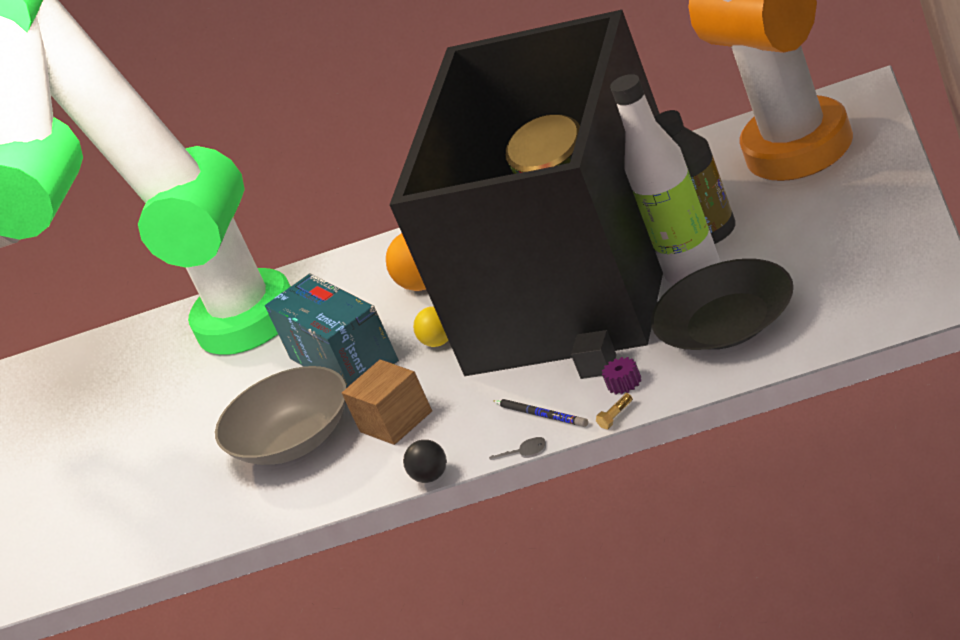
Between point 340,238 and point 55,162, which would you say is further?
point 340,238

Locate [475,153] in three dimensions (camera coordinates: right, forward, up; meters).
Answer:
(-0.005, 2.750, 0.179)

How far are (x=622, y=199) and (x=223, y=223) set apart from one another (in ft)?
1.502

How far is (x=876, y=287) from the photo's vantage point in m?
2.517

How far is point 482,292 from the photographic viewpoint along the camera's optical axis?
2568 millimetres

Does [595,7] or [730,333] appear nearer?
[730,333]

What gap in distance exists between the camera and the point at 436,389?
2638mm

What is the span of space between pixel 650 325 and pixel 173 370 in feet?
1.893

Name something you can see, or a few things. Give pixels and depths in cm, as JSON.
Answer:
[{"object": "ball", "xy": [424, 461], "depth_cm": 248.2}, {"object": "cube", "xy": [592, 353], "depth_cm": 253.9}]

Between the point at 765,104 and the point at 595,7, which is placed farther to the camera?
the point at 595,7

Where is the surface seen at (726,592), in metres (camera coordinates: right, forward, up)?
(0.319, 3.308, -0.353)

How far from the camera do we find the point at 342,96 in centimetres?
482.2

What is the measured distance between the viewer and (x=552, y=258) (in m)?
2.527

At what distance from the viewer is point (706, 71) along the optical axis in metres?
4.423

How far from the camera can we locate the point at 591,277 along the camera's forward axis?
8.307ft

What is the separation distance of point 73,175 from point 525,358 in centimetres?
50.7

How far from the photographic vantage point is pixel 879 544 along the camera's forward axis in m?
3.281

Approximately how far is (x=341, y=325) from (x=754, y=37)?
520mm
